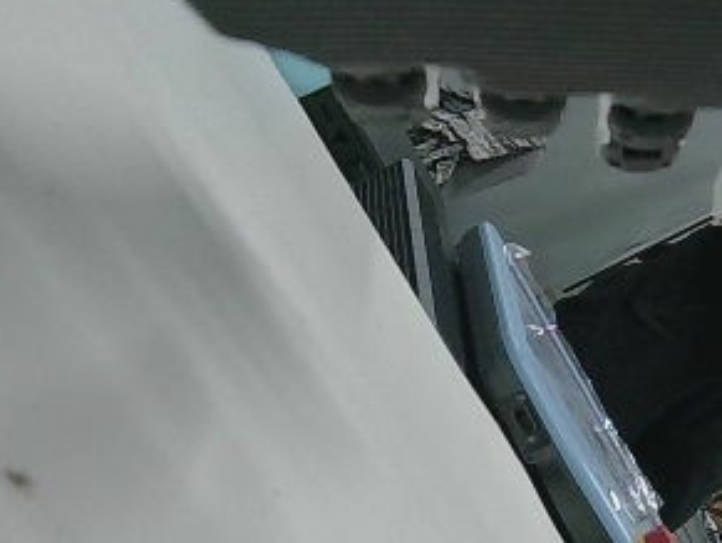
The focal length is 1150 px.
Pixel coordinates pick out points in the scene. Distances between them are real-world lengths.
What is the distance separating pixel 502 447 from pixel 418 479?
6.09 inches

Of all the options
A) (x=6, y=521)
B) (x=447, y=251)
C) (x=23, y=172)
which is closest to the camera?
(x=6, y=521)

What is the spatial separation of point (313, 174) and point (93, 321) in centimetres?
21.9

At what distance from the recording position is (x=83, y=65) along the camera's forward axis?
0.278 meters

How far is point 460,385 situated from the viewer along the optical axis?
0.486 m

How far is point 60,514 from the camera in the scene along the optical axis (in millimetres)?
177

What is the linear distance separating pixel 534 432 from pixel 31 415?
479mm

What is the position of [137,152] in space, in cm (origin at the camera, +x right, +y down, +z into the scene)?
(-5.1, -2.7, 28.1)

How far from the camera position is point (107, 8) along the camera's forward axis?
1.029ft

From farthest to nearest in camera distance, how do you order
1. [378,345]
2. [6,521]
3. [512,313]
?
[512,313] > [378,345] > [6,521]

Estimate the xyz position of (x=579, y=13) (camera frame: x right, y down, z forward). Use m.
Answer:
(0.016, -0.019, 0.086)

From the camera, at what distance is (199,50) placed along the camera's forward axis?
37.3cm

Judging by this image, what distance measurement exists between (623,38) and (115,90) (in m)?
0.216

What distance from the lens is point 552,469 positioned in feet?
2.110

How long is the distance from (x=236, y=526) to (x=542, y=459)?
435 millimetres

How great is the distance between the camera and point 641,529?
725 mm

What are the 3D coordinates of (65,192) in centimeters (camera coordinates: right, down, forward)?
(-5.6, -1.5, 23.6)

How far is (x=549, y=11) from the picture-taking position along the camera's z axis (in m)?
0.086

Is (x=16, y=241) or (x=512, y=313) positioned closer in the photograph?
(x=16, y=241)

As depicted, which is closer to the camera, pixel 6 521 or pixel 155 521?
pixel 6 521

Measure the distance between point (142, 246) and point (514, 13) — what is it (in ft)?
0.588

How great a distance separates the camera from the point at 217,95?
0.366 meters

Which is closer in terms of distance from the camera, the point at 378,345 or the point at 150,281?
the point at 150,281
